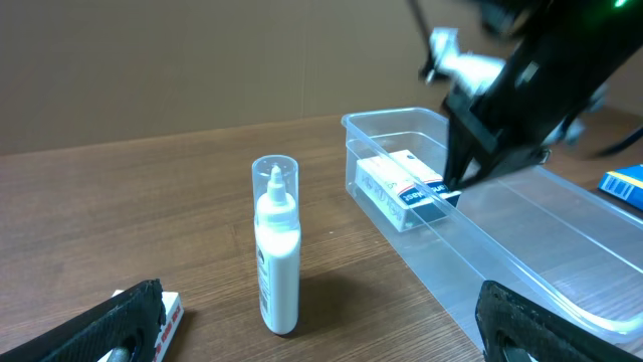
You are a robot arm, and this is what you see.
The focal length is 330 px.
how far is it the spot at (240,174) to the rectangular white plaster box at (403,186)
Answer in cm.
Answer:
25.1
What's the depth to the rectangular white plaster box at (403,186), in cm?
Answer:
29.5
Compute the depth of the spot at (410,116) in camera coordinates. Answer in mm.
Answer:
426
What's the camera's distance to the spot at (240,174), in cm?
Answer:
46.0
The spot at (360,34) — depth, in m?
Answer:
0.605
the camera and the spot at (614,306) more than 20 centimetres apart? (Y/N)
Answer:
Y
